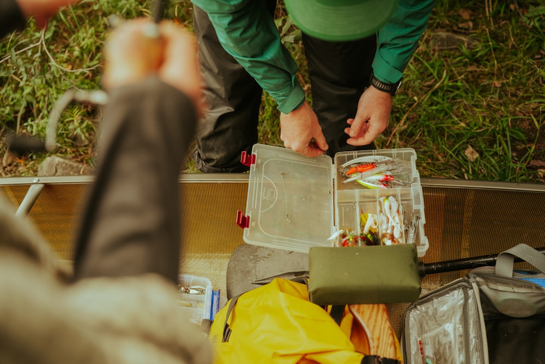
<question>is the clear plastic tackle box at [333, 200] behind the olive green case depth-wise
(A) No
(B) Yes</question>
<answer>(B)</answer>
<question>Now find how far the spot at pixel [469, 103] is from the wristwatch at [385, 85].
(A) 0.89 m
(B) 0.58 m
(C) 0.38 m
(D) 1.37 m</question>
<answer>(B)</answer>
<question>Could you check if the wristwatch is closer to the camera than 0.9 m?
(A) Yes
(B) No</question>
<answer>(B)</answer>
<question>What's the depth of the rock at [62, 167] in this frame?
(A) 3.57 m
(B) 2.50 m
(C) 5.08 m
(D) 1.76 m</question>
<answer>(D)</answer>
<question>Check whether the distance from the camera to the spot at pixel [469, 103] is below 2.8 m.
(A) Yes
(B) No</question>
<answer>(A)</answer>
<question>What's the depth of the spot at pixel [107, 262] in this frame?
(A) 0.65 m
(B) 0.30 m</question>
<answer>(A)</answer>
